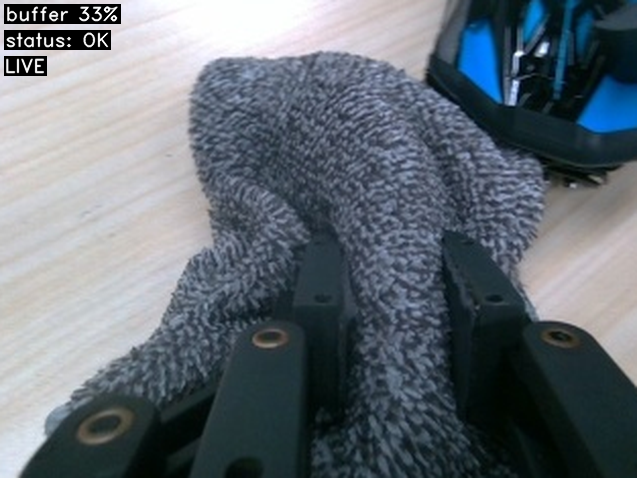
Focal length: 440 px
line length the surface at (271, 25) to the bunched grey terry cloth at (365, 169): 104 mm
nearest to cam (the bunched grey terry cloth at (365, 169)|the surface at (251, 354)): the surface at (251, 354)
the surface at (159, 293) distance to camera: 127 mm
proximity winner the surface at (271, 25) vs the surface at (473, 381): the surface at (473, 381)
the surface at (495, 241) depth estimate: 91 mm
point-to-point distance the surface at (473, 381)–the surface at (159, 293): 90 mm
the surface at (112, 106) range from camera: 150 mm
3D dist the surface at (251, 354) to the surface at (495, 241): 56 mm
